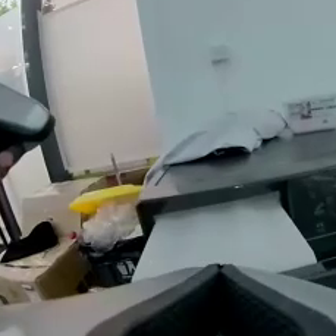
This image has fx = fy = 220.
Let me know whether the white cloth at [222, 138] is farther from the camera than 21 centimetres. yep
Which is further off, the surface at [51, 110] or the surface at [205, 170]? the surface at [51, 110]
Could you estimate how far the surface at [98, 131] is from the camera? around 154.6 centimetres
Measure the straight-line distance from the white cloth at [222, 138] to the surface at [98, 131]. around 127.8 centimetres
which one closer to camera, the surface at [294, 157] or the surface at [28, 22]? the surface at [294, 157]
